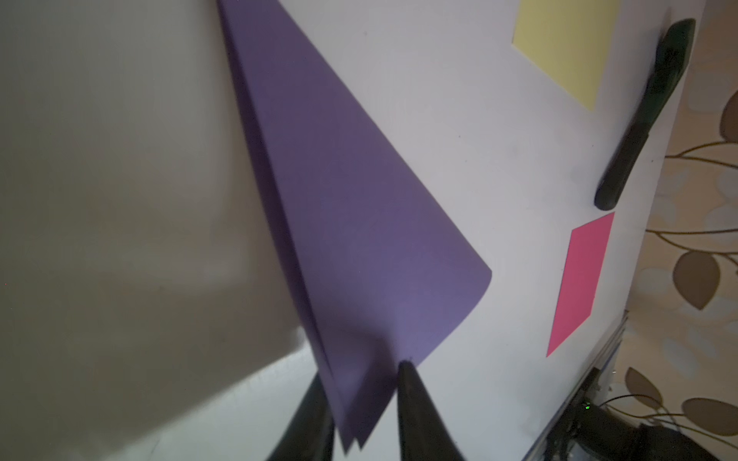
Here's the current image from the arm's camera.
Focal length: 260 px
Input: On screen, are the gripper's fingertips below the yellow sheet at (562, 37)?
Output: yep
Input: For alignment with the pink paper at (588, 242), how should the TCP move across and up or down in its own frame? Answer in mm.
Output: right by 257 mm, down by 59 mm
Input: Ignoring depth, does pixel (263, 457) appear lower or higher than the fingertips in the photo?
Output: lower
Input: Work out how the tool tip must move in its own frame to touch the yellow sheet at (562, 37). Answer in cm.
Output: right by 12.9 cm, up by 11.8 cm, forward by 14.3 cm
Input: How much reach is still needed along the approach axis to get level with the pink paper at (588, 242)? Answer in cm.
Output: around 19.8 cm
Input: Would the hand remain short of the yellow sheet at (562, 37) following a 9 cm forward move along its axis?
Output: yep
